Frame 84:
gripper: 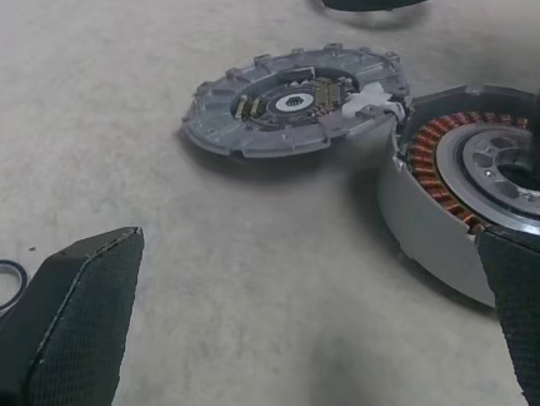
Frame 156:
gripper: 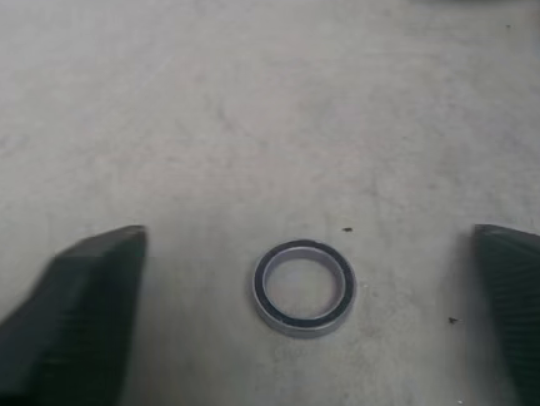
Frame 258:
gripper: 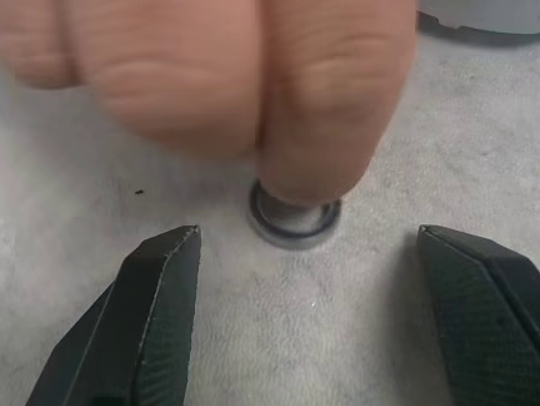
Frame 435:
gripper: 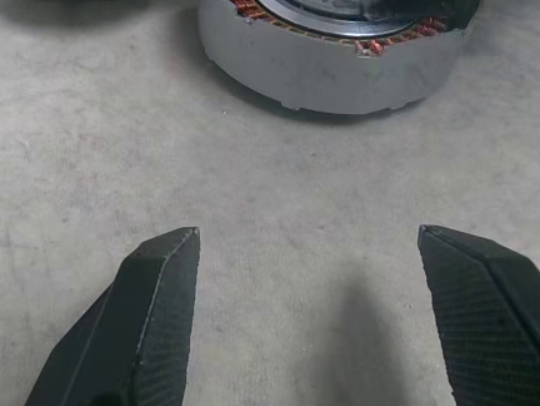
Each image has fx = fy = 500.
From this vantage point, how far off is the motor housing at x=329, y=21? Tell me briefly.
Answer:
About 4.9 in.
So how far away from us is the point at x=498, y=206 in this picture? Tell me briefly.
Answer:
The camera is 4.7 in from the point at x=498, y=206.
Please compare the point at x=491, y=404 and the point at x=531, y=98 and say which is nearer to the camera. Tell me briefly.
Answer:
The point at x=491, y=404, I think.
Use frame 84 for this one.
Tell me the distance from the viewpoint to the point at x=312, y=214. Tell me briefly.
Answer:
It's about 5.8 in away.
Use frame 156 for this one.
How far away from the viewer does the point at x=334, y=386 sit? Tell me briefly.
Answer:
Approximately 2.9 in.
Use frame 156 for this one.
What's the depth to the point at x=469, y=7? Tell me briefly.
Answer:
5.4 in, roughly.
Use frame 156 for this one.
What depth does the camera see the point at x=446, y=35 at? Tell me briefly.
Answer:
About 5.1 in from the camera.
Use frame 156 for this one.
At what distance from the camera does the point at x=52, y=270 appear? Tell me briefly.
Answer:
Around 3.2 in.
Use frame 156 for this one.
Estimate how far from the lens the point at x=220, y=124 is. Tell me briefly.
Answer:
It's roughly 4.4 in from the lens.
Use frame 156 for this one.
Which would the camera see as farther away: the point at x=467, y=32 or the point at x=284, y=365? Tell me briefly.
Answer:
The farther one is the point at x=467, y=32.
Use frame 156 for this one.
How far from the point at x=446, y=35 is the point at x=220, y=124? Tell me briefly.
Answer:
Roughly 2.6 in.
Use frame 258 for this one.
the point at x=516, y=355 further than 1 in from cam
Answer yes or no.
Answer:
yes
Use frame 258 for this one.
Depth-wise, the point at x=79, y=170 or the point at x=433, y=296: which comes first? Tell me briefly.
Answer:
Pretty sure it's the point at x=433, y=296.
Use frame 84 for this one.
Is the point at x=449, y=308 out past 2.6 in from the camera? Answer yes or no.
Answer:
yes
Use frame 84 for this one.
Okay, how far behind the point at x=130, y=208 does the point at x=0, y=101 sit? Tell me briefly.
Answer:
Estimated 1.2 in.
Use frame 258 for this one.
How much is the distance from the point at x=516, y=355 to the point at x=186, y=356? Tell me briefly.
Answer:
The distance is about 1.8 in.
